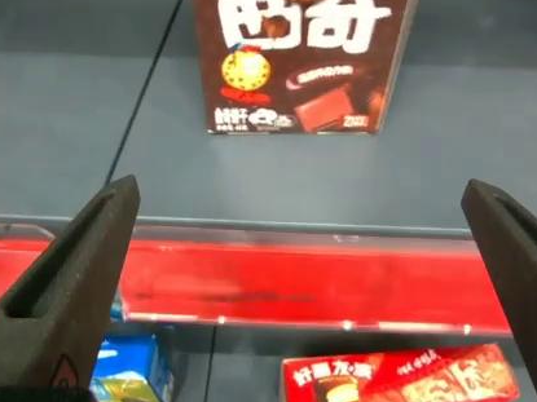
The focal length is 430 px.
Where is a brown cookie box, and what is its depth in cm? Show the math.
Location: (302, 49)
Edge pixels: (199, 52), (401, 52)
Size in the image = 401 - 199 = 202 px
True size: about 8.9 cm
Depth = focal length * true size / size in the image = 430 * 8.9 / 202 = 18.9 cm
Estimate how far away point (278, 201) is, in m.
0.196
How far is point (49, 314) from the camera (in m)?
0.074
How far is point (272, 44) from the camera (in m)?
0.183
